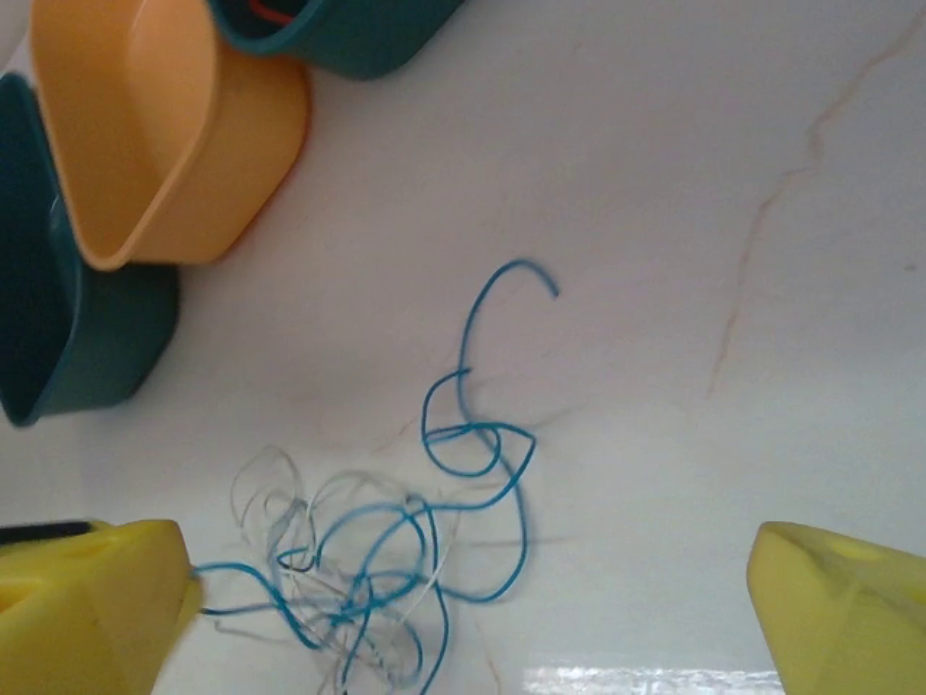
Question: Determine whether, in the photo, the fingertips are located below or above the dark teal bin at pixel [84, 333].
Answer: below

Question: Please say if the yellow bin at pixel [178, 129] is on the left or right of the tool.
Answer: left

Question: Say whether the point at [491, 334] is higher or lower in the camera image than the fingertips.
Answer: higher

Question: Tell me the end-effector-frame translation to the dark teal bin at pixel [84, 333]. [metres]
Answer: left by 0.226 m, down by 0.070 m, forward by 0.230 m

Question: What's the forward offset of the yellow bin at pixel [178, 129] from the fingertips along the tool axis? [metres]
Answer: approx. 0.339 m

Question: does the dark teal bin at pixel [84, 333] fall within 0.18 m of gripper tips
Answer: no

